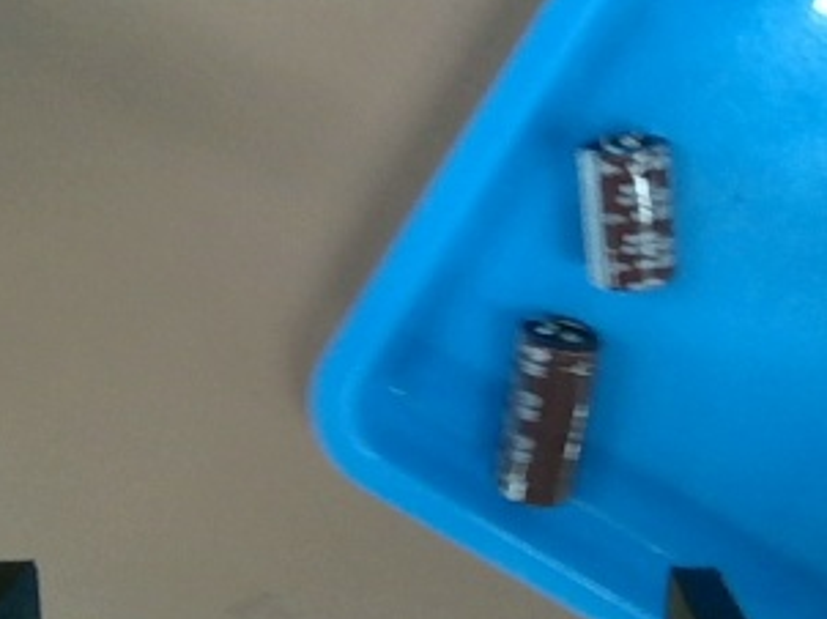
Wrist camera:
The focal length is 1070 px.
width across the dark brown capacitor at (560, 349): 0.026 metres
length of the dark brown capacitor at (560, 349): 0.064 metres
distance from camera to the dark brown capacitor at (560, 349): 0.354 metres
